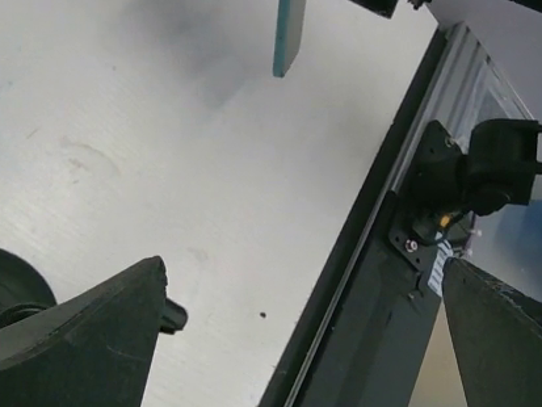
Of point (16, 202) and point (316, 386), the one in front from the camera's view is point (16, 202).
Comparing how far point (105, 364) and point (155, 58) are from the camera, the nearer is point (105, 364).
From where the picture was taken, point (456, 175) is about 54.7cm away.
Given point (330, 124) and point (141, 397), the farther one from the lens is point (330, 124).
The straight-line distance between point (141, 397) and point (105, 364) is 2.8cm.
